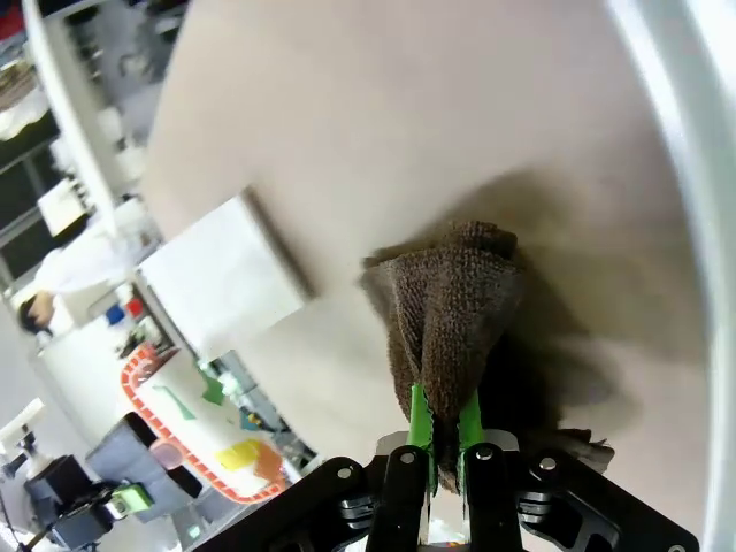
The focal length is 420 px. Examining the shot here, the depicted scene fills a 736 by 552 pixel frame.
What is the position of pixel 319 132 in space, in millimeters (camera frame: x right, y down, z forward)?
(-23, -84, 215)

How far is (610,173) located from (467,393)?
0.084 meters

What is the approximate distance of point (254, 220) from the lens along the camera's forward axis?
0.310 m

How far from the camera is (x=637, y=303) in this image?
0.131m

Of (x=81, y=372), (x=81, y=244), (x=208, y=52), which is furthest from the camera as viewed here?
(x=81, y=372)

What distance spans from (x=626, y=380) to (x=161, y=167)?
1.741ft

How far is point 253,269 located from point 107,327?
6.139 metres

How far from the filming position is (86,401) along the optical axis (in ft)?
15.981

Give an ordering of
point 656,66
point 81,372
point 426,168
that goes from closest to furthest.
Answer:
point 656,66 → point 426,168 → point 81,372

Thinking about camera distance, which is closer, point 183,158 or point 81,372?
point 183,158

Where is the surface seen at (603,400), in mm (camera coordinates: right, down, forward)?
(112, 52, 169)

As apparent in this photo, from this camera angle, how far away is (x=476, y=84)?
0.133 m

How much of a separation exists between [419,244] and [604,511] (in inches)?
6.13

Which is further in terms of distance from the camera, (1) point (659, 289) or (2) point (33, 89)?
(2) point (33, 89)

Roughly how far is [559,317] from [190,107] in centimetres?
32.5

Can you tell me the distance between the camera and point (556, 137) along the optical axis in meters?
0.123

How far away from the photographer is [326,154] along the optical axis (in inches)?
8.76

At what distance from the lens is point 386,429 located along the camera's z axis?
0.397 metres

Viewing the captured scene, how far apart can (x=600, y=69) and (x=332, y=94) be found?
129 mm

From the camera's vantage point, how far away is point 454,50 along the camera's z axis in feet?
0.429

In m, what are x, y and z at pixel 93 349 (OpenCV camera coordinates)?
(-3.821, 0.858, 5.093)

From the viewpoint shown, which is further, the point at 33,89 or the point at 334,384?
the point at 33,89

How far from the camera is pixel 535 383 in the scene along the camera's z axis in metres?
0.198
